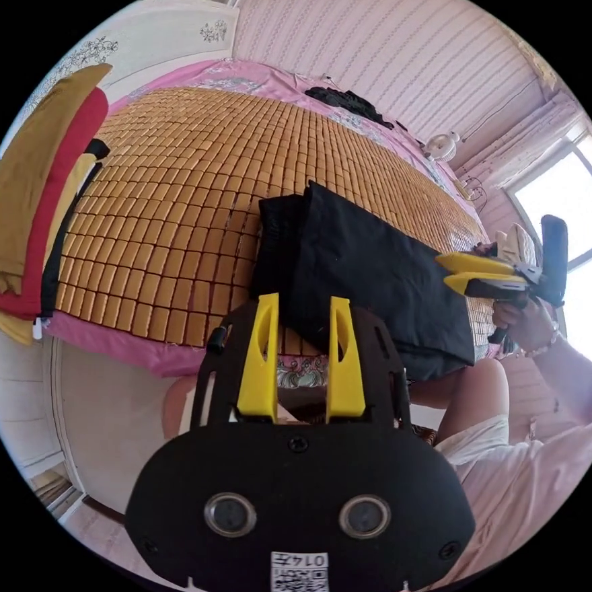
What's the depth to the spot at (274,191)?

394 mm

Now find how far the spot at (259,133) is from the spot at (274,191).

300 mm

Give the depth of the spot at (445,150) relative to the camera.

983 mm

